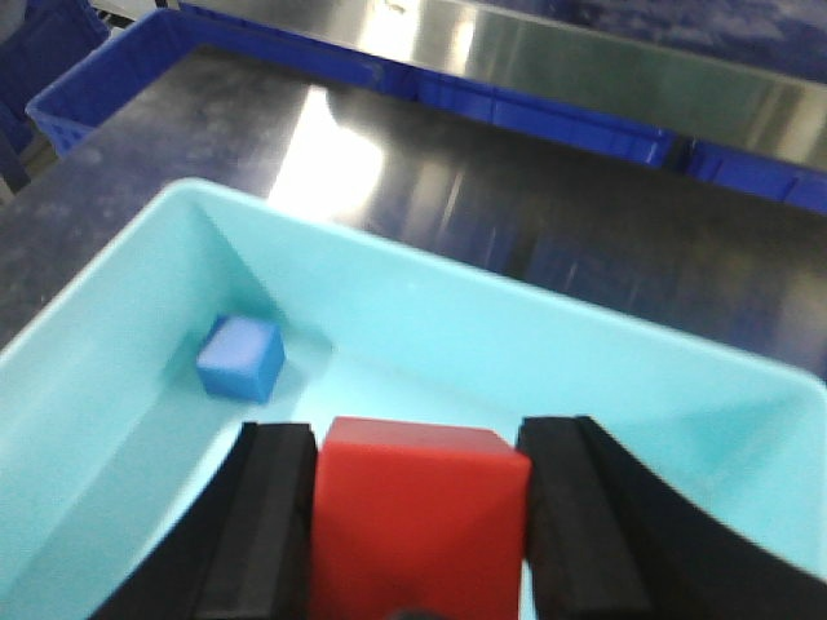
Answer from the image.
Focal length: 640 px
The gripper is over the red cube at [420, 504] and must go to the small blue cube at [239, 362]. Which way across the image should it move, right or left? left
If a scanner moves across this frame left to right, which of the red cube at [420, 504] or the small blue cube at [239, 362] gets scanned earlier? the small blue cube
